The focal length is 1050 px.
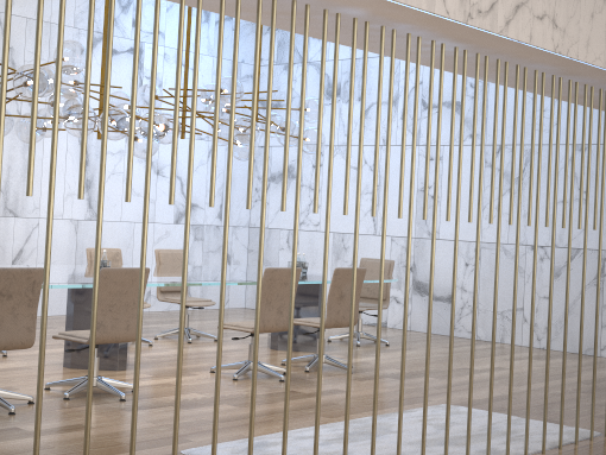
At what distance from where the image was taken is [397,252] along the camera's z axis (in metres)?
14.6

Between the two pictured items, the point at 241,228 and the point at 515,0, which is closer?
the point at 515,0

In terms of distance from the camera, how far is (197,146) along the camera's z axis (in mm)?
15316

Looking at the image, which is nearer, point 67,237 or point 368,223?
point 67,237

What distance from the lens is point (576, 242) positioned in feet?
42.5

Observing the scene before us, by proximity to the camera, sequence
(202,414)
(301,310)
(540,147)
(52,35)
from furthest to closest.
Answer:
(52,35) > (301,310) > (202,414) > (540,147)

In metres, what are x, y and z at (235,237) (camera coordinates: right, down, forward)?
(-1.03, 0.14, 16.04)

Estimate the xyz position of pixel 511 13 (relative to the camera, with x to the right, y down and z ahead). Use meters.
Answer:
(1.15, -1.19, 5.91)

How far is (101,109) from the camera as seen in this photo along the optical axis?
9383mm

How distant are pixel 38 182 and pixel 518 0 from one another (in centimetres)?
851

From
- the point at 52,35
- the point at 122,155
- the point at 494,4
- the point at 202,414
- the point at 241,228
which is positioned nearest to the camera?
the point at 494,4

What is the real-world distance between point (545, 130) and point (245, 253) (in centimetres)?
516

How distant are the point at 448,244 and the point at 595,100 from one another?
5.65 metres

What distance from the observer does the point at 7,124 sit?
905 cm

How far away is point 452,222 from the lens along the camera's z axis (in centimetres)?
1404

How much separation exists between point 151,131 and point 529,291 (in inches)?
386

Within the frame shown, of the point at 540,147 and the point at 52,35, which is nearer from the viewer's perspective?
the point at 540,147

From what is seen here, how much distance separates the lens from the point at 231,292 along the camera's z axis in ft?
52.6

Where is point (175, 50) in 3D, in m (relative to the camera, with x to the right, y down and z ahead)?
(-1.82, -2.53, 14.87)

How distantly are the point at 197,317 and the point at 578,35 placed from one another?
28.6 feet

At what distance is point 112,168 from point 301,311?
404cm

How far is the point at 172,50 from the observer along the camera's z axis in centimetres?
1483

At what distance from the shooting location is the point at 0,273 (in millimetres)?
6991
